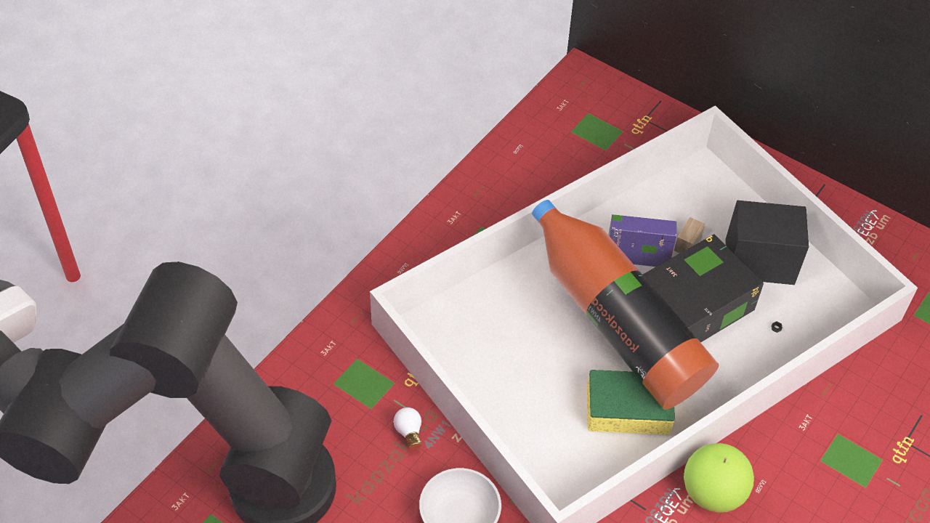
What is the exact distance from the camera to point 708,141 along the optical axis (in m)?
1.98

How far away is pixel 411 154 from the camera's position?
2.80 m

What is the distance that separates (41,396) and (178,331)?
0.538 ft

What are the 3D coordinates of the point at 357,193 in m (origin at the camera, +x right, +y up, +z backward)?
(-0.222, 0.140, -2.731)

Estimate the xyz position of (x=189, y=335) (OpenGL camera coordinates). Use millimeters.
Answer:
(-281, -75, -1358)

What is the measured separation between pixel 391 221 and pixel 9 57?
97.5 cm

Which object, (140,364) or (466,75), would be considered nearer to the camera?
(140,364)

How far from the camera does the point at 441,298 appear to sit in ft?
5.94

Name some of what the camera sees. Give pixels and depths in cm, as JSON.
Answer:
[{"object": "block", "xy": [689, 234], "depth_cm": 184.8}, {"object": "bottle", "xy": [625, 307], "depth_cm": 164.3}]

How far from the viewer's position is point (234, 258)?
2.62 m

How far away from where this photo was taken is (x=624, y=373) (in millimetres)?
1696

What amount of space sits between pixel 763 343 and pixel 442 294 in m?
0.44

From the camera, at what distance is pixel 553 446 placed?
167.4 cm

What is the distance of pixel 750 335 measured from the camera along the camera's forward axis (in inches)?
70.28

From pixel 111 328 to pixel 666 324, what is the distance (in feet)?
4.18

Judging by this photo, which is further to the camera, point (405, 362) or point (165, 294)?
point (405, 362)

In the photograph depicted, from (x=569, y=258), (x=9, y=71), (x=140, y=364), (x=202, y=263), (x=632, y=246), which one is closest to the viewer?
(x=140, y=364)

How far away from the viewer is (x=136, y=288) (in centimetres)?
257.2
